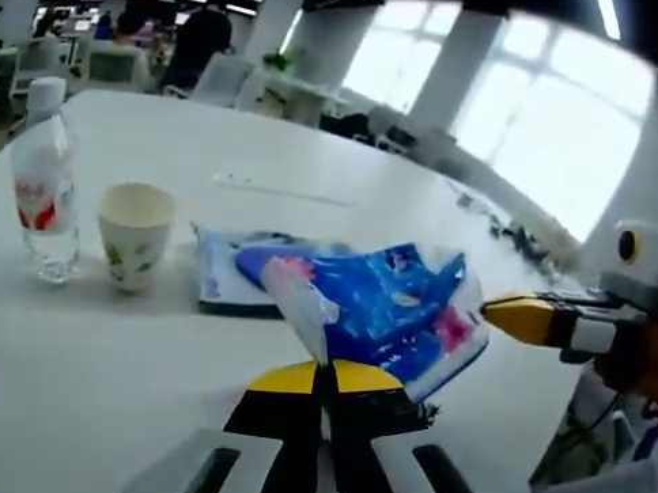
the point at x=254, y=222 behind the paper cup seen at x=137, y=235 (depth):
21.4 centimeters
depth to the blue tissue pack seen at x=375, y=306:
14.8 centimeters
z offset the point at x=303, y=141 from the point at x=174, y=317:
62.2 centimeters
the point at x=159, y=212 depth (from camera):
22.3 centimeters
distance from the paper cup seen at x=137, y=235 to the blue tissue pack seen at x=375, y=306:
17.6 centimeters
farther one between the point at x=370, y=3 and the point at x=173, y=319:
The point at x=370, y=3
